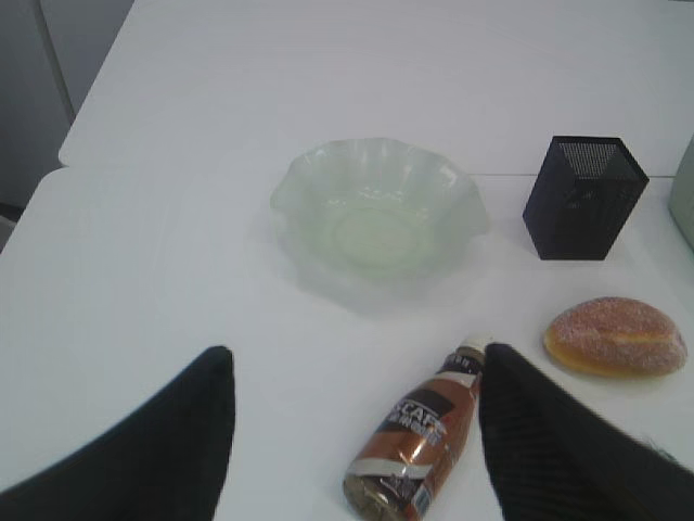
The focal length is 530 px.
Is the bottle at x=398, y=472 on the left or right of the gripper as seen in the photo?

right

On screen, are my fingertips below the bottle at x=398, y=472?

no

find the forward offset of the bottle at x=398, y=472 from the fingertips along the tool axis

168 mm

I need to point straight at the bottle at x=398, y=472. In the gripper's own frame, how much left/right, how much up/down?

29 mm to the right; 188 mm down

